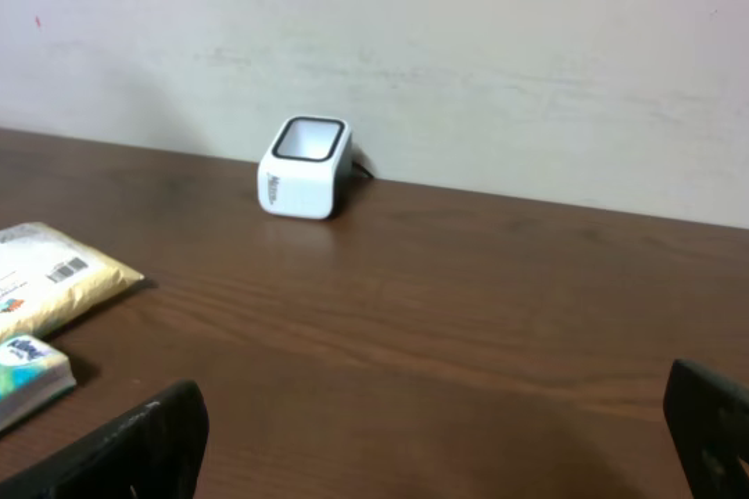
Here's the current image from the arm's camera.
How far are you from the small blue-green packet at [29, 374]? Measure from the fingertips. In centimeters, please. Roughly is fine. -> about 29cm
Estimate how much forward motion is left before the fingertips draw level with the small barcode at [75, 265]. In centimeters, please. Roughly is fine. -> about 24cm
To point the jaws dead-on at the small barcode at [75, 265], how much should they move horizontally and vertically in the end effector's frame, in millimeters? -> 275mm left and 86mm down
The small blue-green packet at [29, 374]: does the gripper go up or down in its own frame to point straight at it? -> down
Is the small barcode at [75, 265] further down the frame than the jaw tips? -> no
